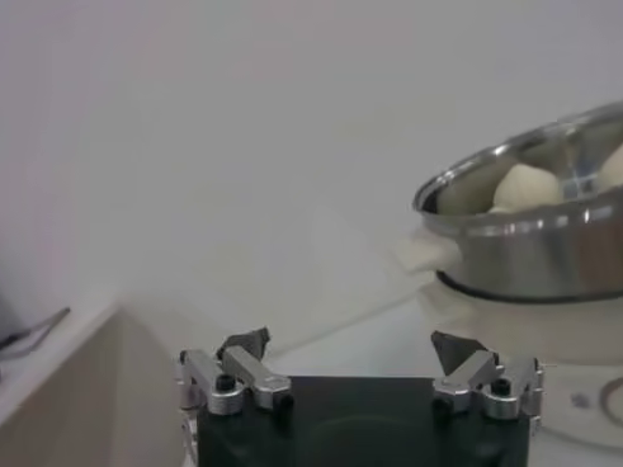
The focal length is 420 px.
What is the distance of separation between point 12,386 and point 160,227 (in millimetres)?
277

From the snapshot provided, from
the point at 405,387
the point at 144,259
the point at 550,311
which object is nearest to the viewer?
the point at 405,387

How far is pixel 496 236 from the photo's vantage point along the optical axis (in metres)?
0.289

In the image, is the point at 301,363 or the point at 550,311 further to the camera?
the point at 301,363

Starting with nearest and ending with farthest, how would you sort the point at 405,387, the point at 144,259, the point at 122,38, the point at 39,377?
the point at 405,387, the point at 39,377, the point at 122,38, the point at 144,259

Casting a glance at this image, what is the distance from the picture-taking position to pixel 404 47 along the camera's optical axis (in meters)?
0.608

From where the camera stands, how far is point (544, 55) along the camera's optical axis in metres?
0.612

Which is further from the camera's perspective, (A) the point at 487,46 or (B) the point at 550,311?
(A) the point at 487,46

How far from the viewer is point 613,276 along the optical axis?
0.829 ft

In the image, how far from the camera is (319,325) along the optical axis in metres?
0.702

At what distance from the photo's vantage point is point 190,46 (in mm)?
603

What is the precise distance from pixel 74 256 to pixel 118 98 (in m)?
0.252

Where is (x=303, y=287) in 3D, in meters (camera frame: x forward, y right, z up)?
(0.688, -0.011, -0.088)

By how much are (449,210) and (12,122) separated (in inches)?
24.46

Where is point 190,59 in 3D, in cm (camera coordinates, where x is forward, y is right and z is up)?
(60.8, -17.2, 25.0)

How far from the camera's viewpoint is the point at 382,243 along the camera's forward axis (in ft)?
2.227

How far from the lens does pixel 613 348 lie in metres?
0.275

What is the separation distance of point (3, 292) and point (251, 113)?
47.7cm

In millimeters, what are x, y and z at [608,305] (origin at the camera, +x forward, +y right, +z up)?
(260, 194, -47)

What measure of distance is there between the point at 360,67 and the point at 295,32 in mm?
108

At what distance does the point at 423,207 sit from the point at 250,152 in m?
0.323

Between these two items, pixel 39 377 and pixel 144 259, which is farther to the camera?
pixel 144 259

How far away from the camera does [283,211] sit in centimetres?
66.1
